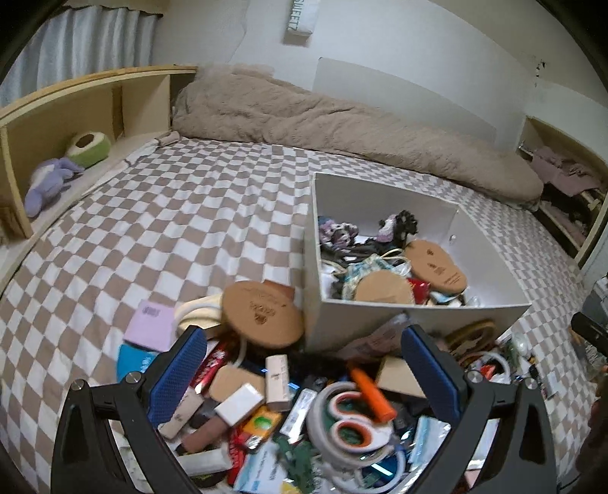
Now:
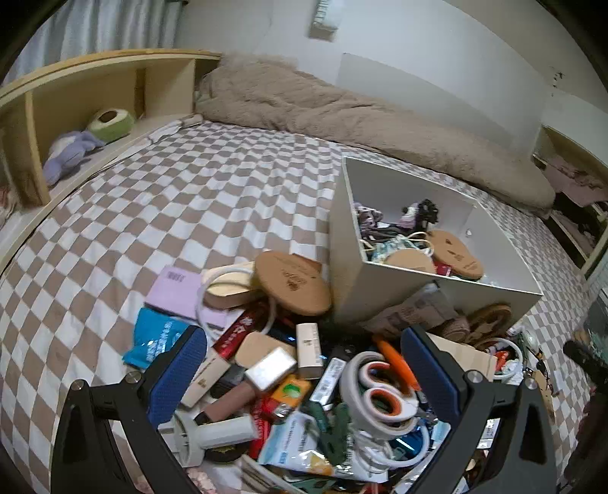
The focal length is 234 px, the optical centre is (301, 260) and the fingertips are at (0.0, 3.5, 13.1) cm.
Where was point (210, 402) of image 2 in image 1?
[189, 433]
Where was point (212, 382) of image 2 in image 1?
[188, 416]
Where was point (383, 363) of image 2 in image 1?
[354, 393]
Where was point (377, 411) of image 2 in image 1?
[345, 444]
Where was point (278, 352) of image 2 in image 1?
[247, 388]
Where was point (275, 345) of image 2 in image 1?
[245, 380]
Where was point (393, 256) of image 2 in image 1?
[365, 279]
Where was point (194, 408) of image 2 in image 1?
[175, 438]
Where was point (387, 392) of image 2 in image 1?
[356, 423]
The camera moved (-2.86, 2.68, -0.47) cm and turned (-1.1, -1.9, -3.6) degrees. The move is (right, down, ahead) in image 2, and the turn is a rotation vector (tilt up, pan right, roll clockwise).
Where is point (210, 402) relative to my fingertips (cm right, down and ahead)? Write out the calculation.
In image 1: (189, 433)
Lens distortion: too large to triangulate
Estimated depth ≈ 16.8 cm
Right of the camera ≈ -8.1 cm
Down from the camera ≈ 12.7 cm
From the fingertips = (right, down, depth) - fingertips = (-8.1, 12.7, 16.8) - (0.0, 3.5, 13.1) = (-8.1, 9.2, 3.7) cm
Would closing now pinch that exact spot? no
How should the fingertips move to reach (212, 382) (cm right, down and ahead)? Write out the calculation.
In image 1: (188, 416)
Lens distortion: too large to triangulate
Estimated depth ≈ 16.5 cm
Right of the camera ≈ -7.4 cm
Down from the camera ≈ 10.1 cm
From the fingertips = (right, down, depth) - fingertips = (-7.4, 10.1, 16.5) - (0.0, 3.5, 13.1) = (-7.4, 6.6, 3.4) cm
Would closing now pinch that exact spot? no
